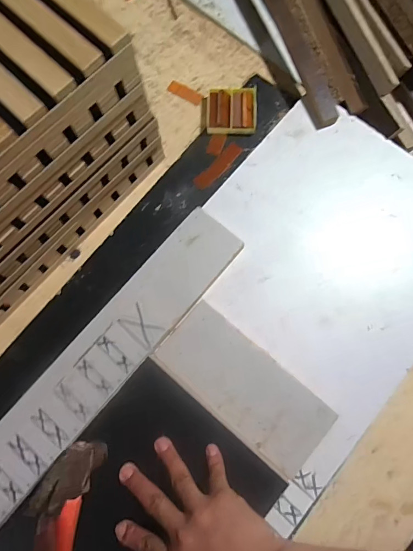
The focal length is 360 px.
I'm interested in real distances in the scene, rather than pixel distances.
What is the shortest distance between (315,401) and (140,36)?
0.539 m

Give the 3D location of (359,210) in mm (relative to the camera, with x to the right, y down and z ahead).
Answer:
(184, -78, 429)

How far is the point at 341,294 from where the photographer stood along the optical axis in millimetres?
410

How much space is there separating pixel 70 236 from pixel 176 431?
0.254 meters

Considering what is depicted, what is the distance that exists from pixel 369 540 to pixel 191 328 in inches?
11.19

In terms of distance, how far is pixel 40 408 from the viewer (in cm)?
36.2

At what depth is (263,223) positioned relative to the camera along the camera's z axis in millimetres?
428

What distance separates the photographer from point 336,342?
0.400 m

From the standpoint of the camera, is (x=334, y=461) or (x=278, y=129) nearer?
(x=334, y=461)

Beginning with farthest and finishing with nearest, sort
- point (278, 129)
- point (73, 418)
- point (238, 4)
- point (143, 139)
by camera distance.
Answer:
point (238, 4) → point (278, 129) → point (143, 139) → point (73, 418)

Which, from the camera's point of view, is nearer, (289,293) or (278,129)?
(289,293)

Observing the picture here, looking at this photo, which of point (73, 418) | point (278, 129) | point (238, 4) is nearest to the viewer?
point (73, 418)

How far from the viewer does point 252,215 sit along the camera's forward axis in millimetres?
431

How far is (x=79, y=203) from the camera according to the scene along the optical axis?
40.0 centimetres

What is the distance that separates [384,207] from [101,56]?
0.342 metres

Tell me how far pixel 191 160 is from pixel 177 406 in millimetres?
307

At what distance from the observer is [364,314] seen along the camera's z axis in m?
0.404

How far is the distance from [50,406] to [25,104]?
27.9 centimetres

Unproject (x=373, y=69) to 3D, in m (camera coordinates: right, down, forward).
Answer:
(0.207, -0.255, 0.441)

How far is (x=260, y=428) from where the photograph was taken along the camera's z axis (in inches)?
14.44

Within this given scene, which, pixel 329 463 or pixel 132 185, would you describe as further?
pixel 132 185

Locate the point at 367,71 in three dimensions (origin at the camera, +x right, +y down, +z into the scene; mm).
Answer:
(202, -256, 446)

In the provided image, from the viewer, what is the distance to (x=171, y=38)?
0.513 meters
